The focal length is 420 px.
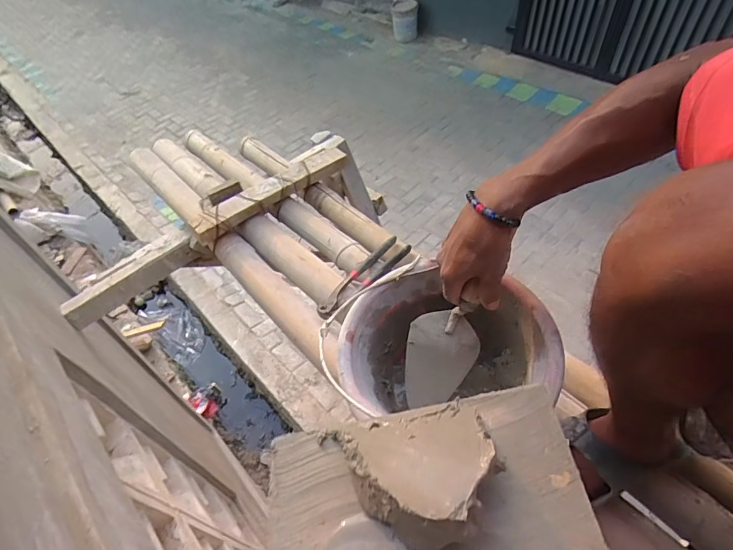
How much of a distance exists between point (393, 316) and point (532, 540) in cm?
38.9

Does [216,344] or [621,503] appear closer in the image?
[621,503]

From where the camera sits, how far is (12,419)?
368 mm

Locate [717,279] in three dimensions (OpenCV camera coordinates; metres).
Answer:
(0.176, 0.002, 0.212)

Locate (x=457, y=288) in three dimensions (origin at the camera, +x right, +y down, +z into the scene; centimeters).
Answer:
(10.2, 1.5, 47.2)

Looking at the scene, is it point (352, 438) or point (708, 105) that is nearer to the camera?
point (352, 438)

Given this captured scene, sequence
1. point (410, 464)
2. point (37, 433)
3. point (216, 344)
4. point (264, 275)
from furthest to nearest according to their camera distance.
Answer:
point (216, 344), point (264, 275), point (37, 433), point (410, 464)

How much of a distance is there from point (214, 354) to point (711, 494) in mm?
2468

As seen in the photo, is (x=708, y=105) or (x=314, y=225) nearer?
(x=708, y=105)

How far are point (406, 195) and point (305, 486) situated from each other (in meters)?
2.71

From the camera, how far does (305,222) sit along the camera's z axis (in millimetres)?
876

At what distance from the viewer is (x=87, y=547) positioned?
0.32 metres

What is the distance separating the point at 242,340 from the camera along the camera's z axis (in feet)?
7.47

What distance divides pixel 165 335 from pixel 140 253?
1911 mm

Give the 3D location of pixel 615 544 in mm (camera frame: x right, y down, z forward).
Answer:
(281, 305, 479)

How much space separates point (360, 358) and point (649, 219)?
0.37 m

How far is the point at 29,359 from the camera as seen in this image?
444mm

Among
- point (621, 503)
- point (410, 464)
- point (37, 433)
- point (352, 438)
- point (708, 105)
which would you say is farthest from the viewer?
point (621, 503)

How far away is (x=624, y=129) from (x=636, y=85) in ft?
0.12

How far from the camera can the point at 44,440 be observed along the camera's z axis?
0.38 meters

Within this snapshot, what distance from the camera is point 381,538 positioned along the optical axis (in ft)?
0.70

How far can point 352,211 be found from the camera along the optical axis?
874mm

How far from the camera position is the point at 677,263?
0.718 ft
